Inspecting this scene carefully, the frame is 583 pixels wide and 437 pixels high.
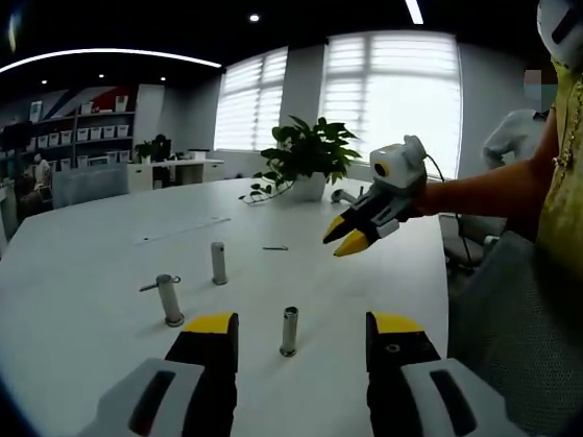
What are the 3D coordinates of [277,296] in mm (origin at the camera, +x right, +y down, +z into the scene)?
(-20, 113, 305)

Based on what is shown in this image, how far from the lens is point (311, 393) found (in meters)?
0.156

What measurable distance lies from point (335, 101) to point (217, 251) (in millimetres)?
2651

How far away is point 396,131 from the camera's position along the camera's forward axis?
2.049 metres

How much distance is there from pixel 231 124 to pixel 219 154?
61.5 centimetres

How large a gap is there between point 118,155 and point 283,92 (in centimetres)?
375.9

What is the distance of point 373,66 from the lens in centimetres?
200.6

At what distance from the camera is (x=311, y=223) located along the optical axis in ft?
2.098

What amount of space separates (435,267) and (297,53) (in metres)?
3.278

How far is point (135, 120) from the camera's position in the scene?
3.660 metres

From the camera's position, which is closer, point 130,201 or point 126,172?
point 130,201

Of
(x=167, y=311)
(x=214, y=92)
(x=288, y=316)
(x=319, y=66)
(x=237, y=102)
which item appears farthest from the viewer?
(x=214, y=92)

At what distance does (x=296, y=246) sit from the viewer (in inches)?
18.78

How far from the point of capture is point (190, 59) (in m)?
2.832

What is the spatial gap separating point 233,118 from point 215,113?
1.914 feet

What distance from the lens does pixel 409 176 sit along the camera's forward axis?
264 millimetres

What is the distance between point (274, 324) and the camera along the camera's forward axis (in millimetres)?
248

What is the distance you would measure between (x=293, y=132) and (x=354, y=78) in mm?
2019

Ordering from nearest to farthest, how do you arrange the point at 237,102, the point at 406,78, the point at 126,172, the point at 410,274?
the point at 410,274, the point at 126,172, the point at 406,78, the point at 237,102

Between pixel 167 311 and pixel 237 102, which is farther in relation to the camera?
pixel 237 102

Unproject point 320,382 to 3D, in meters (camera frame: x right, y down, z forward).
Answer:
(0.027, 0.159, 0.169)

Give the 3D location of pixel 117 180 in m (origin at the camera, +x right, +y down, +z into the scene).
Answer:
(-0.843, -0.179, 0.807)
